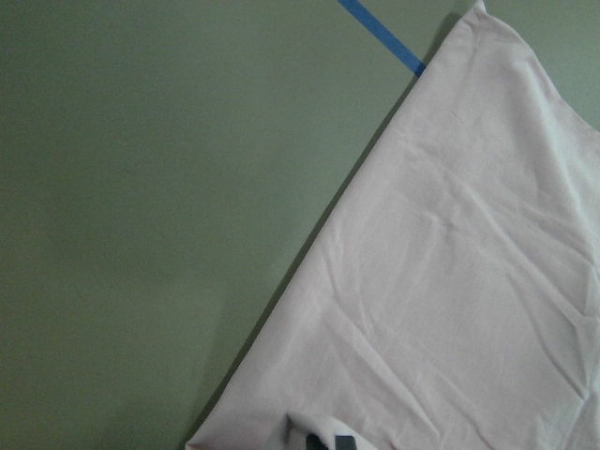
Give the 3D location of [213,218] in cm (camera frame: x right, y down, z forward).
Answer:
(-4.7, -0.5, 23.5)

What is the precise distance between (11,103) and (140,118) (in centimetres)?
6.1

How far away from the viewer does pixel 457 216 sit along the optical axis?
10.61 inches

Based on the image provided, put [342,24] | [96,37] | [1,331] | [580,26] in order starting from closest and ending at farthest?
[1,331], [96,37], [342,24], [580,26]

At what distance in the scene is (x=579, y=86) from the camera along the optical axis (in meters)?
0.304

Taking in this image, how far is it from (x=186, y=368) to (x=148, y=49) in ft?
0.559

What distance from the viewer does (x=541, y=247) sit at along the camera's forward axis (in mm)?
282

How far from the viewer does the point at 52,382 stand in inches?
8.25

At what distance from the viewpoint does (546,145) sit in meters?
0.291

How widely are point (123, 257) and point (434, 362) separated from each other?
0.605ft

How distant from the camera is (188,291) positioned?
229 mm

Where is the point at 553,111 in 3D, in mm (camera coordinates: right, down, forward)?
(172, -79, 295)

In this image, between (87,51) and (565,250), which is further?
(565,250)

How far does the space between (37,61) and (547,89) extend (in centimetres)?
31.0

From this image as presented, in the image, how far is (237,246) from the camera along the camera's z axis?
0.778ft

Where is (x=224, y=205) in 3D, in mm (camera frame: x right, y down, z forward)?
(-41, -12, 237)

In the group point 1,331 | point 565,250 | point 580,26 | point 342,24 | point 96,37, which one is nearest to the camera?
point 1,331

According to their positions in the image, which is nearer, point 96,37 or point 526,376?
point 96,37

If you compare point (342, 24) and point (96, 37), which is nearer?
point (96, 37)

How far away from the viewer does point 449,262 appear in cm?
26.6

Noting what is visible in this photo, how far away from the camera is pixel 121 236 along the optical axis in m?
0.223

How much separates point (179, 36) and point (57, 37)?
6.1 centimetres

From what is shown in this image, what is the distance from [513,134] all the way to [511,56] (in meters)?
0.054
